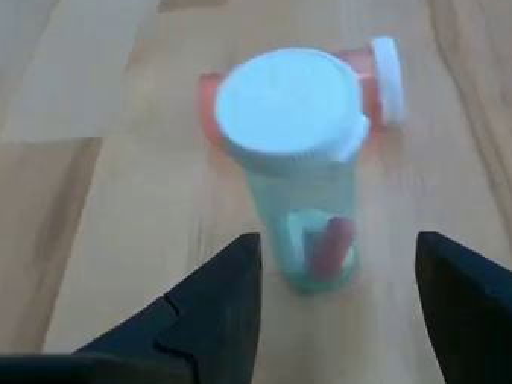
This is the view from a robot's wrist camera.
(1) If a pan meant to centre the red bottle @ [371, 84] went the wrong way, which edge of the view would the red bottle @ [371, 84] drift toward, right or left?
Solution: right
(2) If the camera had to dodge the red bottle @ [371, 84], which way should it dodge, right or left?
Solution: left
(3) Suppose we store range-from-camera for the white cap @ [289, 103] and the red bottle @ [371, 84]. Which gets the maximum of the two ranges, the white cap @ [289, 103] or the red bottle @ [371, 84]?
Solution: the red bottle
